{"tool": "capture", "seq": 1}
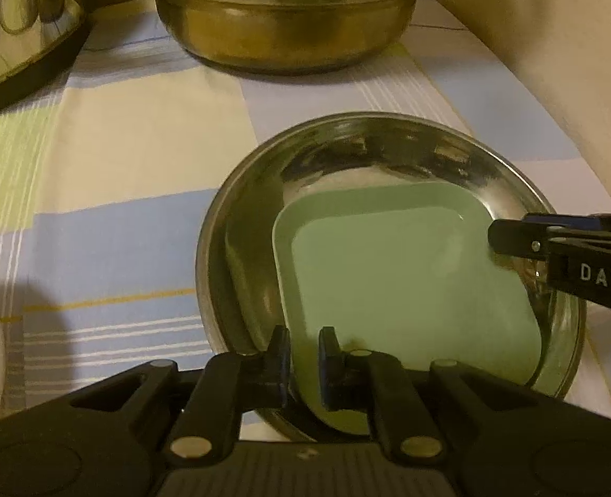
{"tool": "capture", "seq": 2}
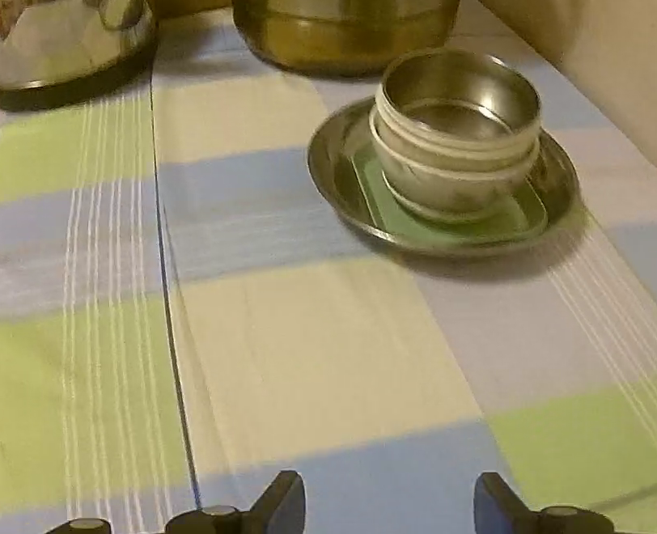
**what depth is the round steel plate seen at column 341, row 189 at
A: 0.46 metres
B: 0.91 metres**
A

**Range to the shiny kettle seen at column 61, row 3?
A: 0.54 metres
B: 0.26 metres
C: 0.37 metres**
A

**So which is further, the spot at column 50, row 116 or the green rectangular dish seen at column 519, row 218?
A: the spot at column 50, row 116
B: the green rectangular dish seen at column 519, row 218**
A

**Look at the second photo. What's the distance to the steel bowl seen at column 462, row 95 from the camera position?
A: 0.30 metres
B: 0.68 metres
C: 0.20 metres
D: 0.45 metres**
D

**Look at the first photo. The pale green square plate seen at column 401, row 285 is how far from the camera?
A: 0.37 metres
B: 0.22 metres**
B

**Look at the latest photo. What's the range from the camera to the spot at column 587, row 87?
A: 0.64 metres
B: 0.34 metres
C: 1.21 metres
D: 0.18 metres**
A

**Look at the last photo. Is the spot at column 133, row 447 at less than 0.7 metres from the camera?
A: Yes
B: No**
A

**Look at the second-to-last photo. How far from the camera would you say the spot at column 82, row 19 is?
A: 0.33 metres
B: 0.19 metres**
A

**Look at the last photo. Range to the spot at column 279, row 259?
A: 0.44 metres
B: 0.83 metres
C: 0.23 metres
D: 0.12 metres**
A

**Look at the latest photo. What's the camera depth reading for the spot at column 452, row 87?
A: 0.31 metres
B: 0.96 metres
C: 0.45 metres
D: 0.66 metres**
C

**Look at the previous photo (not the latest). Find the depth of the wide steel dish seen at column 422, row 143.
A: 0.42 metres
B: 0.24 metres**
B

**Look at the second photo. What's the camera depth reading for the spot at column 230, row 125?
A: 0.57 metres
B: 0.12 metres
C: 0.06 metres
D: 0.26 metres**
A

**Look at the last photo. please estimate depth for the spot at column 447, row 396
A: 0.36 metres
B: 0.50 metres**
A

